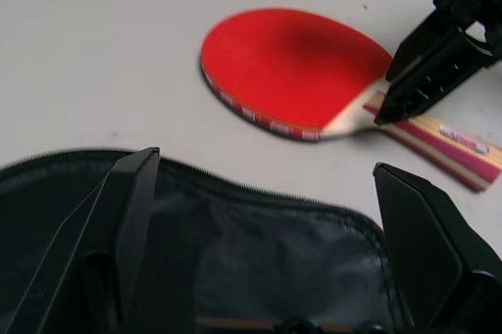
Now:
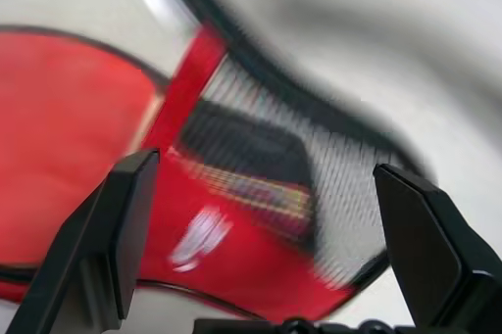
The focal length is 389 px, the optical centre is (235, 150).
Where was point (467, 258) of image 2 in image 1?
on the gripper
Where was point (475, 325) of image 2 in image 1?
on the gripper
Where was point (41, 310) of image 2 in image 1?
on the gripper
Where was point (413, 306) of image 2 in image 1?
on the gripper
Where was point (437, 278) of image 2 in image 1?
on the gripper
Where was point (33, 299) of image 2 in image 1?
on the gripper
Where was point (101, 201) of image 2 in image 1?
on the gripper
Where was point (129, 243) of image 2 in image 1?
on the gripper
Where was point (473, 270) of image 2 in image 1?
on the gripper
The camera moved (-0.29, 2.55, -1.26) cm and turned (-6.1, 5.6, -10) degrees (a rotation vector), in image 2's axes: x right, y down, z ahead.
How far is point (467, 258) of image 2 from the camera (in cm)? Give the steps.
Same point in image 1: it moves with the camera, so can't triangulate
Estimated depth ≈ 8.0 cm
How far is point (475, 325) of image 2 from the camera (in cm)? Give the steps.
Same point in image 1: it moves with the camera, so can't triangulate
Estimated depth ≈ 8.1 cm
